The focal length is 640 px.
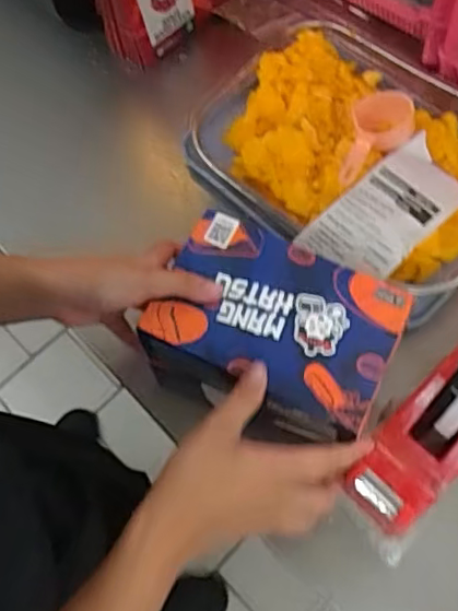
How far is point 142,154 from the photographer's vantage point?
2.964 feet

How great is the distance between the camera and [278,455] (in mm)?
421

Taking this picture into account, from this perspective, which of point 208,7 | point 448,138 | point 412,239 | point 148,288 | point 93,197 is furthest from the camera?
point 93,197

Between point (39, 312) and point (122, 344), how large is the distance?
9.7 centimetres

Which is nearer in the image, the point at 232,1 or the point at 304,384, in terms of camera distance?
the point at 304,384

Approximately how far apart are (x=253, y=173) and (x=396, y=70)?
0.19 metres

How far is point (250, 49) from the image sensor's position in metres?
0.72

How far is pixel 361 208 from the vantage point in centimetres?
54.4

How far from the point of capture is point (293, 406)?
448mm

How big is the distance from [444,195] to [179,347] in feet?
0.90

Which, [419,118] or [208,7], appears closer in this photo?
[419,118]

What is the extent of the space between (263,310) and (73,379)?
1.06 meters

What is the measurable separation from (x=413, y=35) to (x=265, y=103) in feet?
0.64

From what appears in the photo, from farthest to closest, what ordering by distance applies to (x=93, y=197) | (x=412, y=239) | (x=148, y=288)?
(x=93, y=197)
(x=412, y=239)
(x=148, y=288)

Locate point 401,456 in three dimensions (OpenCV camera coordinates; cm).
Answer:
(12.6, 10.9, 47.9)

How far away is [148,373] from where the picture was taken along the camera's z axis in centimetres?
56.4

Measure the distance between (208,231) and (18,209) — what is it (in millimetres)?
580

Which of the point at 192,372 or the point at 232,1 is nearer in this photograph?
the point at 192,372

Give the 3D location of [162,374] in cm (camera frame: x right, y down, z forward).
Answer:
(-5.3, 5.4, 52.8)

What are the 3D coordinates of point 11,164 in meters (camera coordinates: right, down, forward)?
(-0.326, -0.213, 0.963)

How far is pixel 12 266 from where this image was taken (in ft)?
1.51

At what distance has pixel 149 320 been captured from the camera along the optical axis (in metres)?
0.48

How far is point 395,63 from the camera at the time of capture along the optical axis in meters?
0.63
